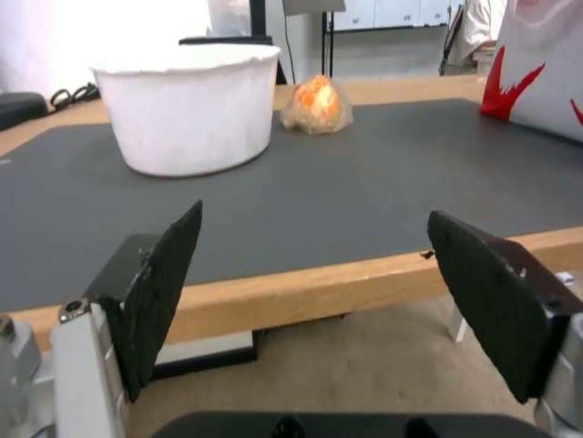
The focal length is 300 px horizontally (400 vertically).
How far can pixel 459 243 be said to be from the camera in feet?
0.358

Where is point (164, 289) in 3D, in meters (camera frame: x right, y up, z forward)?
(-0.044, -0.018, 0.103)

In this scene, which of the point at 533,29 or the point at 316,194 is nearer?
the point at 316,194

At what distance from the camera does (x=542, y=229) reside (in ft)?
0.787

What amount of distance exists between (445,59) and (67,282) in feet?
8.483

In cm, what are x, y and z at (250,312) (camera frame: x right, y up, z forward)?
(-2.8, -4.7, 20.4)

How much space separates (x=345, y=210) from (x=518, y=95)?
351mm

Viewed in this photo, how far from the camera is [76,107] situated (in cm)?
63.3

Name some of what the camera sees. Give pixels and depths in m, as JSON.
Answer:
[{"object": "bowl", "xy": [189, 109], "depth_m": 0.291}]

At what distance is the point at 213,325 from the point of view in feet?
0.671

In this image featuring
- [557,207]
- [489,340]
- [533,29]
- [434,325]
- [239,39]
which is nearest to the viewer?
[489,340]

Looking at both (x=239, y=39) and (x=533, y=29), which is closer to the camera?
(x=533, y=29)

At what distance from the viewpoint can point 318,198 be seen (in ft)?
0.939

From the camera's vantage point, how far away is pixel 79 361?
68 millimetres

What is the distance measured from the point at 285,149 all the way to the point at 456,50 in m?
2.224

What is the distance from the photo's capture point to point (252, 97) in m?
0.323

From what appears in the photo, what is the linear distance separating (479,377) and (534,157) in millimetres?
905

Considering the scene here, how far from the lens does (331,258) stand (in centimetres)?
21.9
